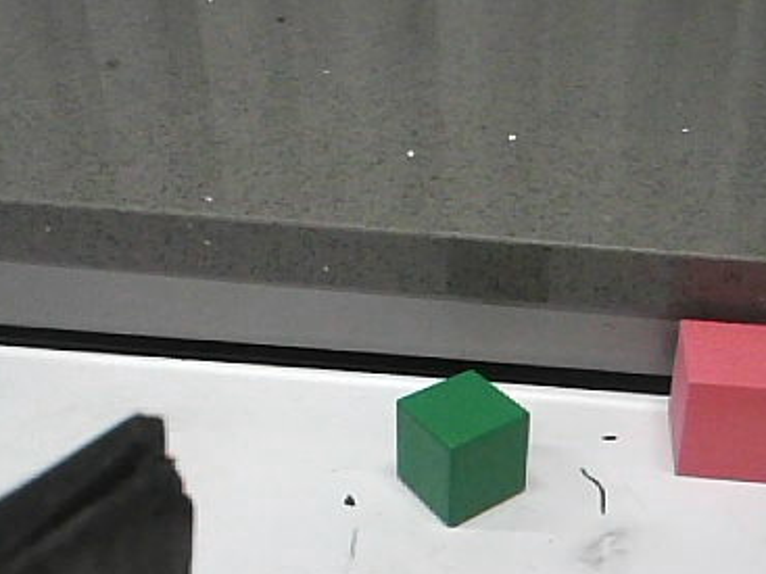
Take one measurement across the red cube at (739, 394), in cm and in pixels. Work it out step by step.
True size: about 8.2 cm
Opposite edges: (734, 478), (744, 323)
Size in the image = sqrt((744 - 734)^2 + (478 - 323)^2) = 155 px
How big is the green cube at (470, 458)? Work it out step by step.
True size: about 6.6 cm
Opposite edges: (434, 386), (494, 506)
Size in the image = sqrt((494 - 434)^2 + (506 - 386)^2) = 134 px
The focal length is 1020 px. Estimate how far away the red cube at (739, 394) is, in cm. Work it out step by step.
Depth = focal length * true size / size in the image = 1020 * 8.2 / 155 = 54.0 cm
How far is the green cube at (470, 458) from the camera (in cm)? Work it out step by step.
Depth = focal length * true size / size in the image = 1020 * 6.6 / 134 = 50.2 cm
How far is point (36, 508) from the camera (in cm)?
8.6
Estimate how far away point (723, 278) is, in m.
0.561
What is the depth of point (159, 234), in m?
0.578
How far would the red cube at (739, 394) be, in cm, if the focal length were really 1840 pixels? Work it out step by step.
Depth = focal length * true size / size in the image = 1840 * 8.2 / 155 = 97.3 cm
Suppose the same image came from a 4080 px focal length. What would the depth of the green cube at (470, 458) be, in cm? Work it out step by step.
Depth = focal length * true size / size in the image = 4080 * 6.6 / 134 = 201.0 cm
